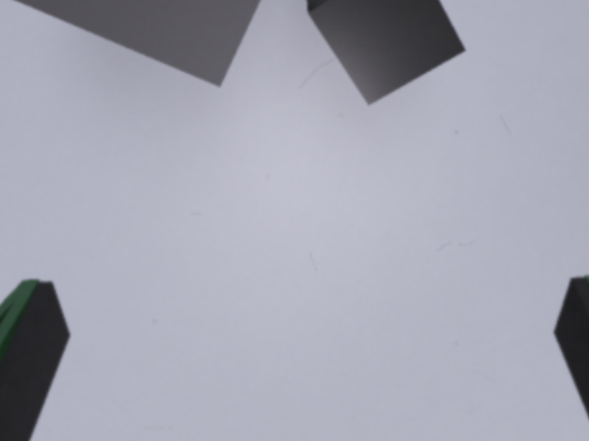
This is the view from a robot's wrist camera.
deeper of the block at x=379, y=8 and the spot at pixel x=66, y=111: The spot at pixel x=66, y=111
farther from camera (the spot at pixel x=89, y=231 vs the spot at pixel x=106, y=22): The spot at pixel x=89, y=231
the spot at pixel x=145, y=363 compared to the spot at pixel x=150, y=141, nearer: The spot at pixel x=150, y=141
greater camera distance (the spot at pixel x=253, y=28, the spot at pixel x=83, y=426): The spot at pixel x=83, y=426
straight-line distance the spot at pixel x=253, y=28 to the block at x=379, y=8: 6 centimetres
